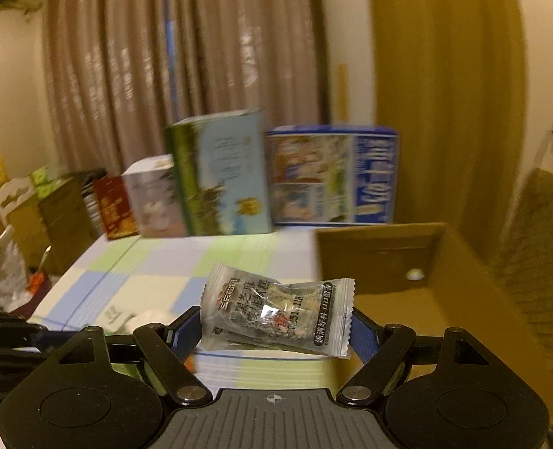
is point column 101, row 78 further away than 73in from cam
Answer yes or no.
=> no
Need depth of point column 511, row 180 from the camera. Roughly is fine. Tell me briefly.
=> Somewhere near 25in.
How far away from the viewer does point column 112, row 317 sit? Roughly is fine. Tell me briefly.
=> I'd estimate 15in.
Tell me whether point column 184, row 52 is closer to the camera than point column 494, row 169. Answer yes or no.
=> no
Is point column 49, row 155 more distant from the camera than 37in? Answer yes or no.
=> yes
